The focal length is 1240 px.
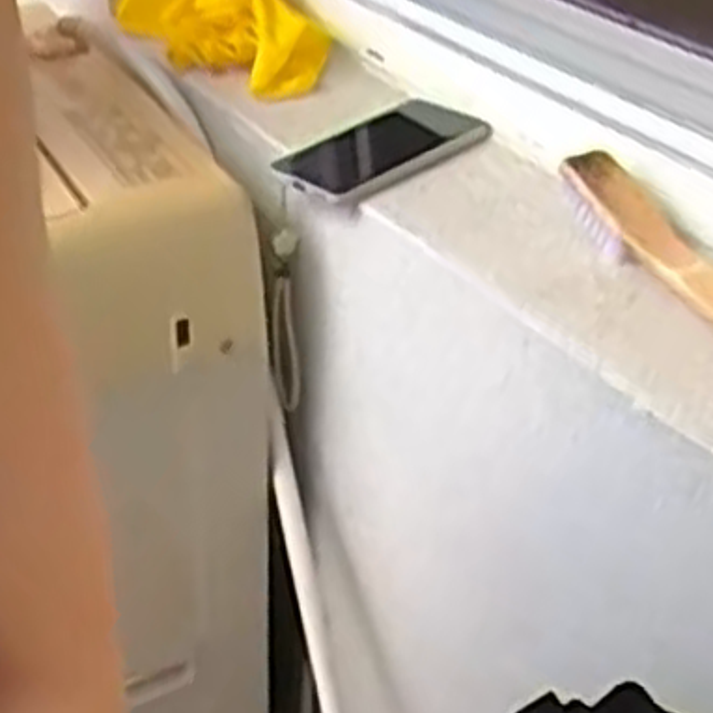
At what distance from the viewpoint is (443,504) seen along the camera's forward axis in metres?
0.867

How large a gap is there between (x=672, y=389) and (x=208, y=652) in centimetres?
52.1

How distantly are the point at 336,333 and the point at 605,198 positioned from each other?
0.783 ft

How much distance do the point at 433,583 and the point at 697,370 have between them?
0.289 metres

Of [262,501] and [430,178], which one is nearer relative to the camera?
[430,178]

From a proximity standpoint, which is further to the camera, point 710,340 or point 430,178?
point 430,178

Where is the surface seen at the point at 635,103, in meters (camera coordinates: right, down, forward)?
(0.186, -0.168, 0.841)

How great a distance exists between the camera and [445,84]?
917mm

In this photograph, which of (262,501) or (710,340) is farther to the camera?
(262,501)

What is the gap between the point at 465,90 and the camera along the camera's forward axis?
2.949ft

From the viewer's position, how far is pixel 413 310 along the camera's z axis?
84.1 centimetres

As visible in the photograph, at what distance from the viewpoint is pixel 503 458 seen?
2.589 feet

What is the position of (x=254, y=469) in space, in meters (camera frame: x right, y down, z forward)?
(-0.080, 0.088, 0.969)

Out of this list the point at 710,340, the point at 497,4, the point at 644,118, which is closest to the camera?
the point at 710,340

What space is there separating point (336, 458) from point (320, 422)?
0.032m

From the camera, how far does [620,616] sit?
726 millimetres

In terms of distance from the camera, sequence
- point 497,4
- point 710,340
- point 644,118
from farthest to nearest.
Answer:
point 497,4
point 644,118
point 710,340

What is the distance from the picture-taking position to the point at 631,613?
715 millimetres

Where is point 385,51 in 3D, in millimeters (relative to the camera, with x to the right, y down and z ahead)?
(23, -240, 988)

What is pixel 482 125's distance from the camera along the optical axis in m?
0.899

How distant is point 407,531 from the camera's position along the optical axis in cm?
91.1

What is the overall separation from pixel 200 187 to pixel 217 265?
0.056m

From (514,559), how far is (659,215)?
0.237 meters
